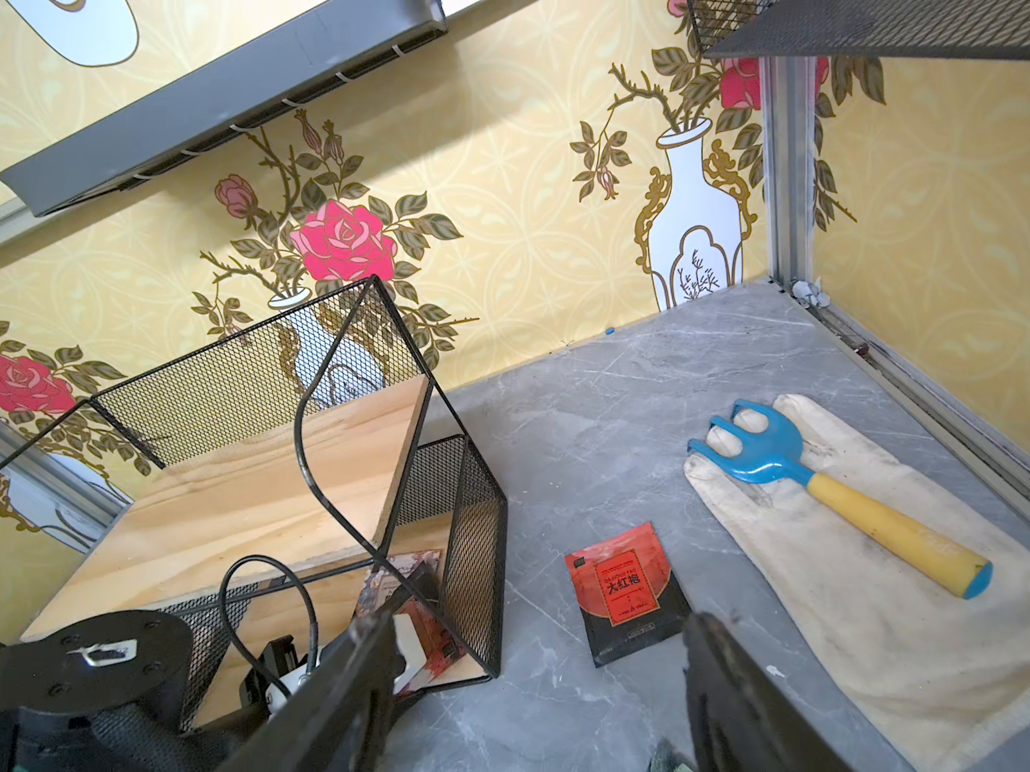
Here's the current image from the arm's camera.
<question>How wide is the lone red bag seen at (629, 596) from the gripper's point of view?
1. 76 millimetres 2. 158 millimetres 3. 330 millimetres</question>
<answer>1</answer>
<question>Hey, which is nearer the camera, the lone red bag seen at (629, 596) or the glove seen at (835, 623)?
1. the glove 2. the lone red bag</question>
<answer>1</answer>
<question>How far from the rake seen at (888, 527) is the glove seen at (835, 623)?
1. 69 millimetres 2. 226 millimetres 3. 152 millimetres 4. 102 millimetres</question>
<answer>1</answer>
